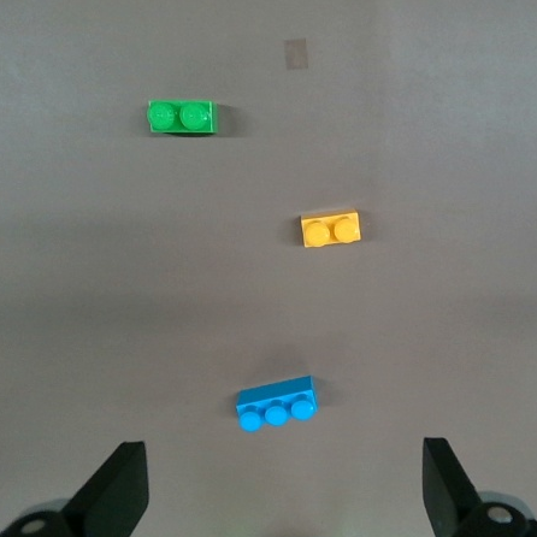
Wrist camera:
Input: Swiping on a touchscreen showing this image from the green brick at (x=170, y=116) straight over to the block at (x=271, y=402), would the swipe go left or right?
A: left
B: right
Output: B
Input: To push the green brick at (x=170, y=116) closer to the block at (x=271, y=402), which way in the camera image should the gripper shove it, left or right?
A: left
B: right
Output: B
